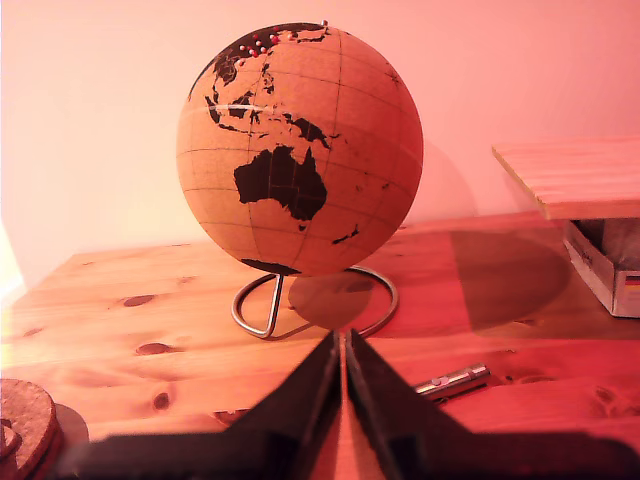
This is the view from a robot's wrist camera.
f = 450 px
Q: Grasp planning: width of the globe at x=300, y=151?
A: 225 millimetres
Q: I need the actual distance from the rod at x=454, y=381 to the globe at x=300, y=151, not the on-screen one.
A: 229 millimetres
